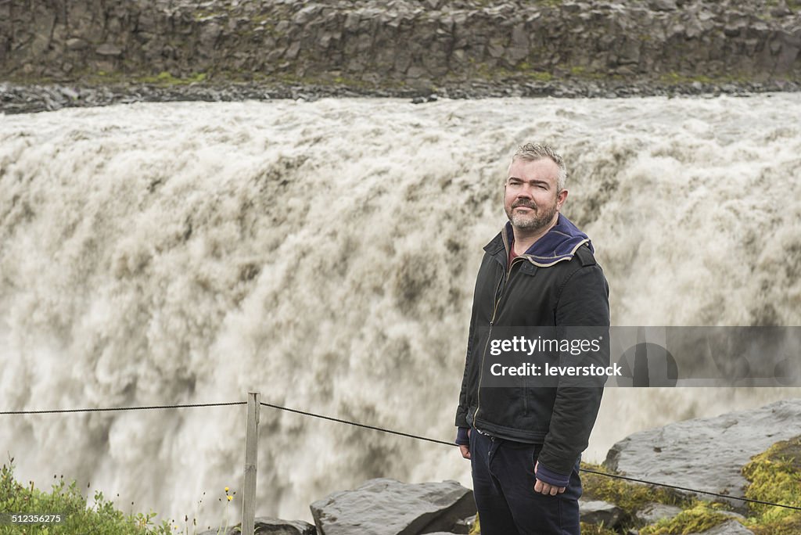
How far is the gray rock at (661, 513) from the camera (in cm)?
604.3
